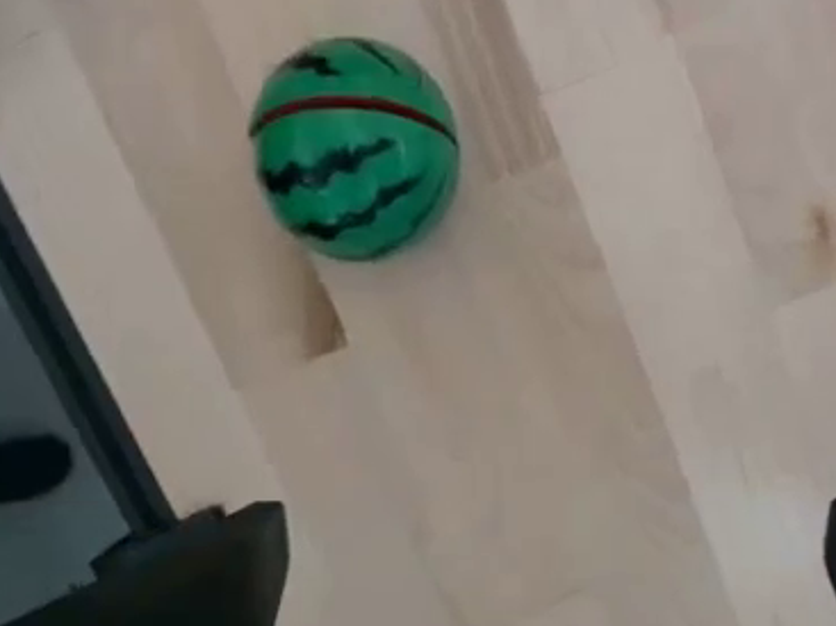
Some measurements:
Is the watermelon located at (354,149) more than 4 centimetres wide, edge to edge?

Yep.

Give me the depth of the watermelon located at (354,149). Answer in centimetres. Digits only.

19.3

